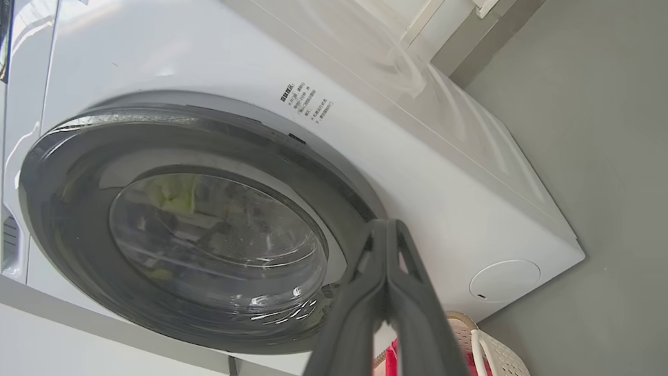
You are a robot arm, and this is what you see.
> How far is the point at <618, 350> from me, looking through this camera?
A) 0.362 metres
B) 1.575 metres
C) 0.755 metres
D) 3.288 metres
A
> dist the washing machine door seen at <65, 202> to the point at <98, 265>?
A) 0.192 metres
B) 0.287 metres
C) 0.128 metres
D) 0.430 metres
C
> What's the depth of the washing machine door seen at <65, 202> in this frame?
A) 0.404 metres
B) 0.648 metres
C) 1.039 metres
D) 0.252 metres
A
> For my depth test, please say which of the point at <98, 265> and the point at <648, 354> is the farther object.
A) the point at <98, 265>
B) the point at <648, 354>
A
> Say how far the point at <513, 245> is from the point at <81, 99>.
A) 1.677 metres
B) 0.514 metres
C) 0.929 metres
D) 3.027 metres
B
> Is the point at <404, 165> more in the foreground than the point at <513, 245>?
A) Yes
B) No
A
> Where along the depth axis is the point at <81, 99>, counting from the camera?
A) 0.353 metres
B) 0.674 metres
A
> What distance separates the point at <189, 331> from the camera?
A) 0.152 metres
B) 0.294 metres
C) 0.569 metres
C
